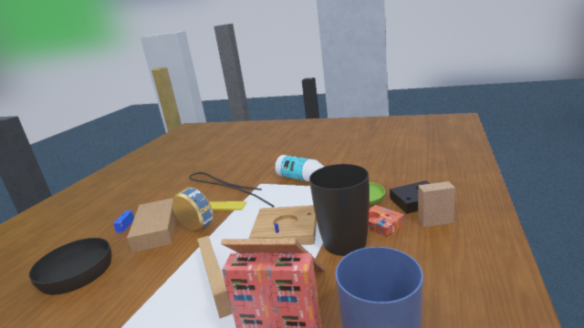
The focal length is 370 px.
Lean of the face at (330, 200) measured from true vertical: 1 degree
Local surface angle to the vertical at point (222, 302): 0 degrees
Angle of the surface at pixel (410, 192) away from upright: 90 degrees
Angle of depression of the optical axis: 22 degrees
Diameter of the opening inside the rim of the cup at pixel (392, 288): 93 millimeters
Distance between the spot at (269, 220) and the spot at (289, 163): 220 millimeters
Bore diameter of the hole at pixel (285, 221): 47 millimeters
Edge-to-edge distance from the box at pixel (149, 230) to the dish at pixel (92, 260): 32 millimeters
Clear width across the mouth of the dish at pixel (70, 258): 126 millimeters
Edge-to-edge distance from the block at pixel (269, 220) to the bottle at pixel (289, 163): 122 millimeters
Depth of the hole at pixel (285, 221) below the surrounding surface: 9 millimeters
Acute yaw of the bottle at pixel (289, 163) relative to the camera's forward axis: 50 degrees
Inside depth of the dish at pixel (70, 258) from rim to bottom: 22 millimeters
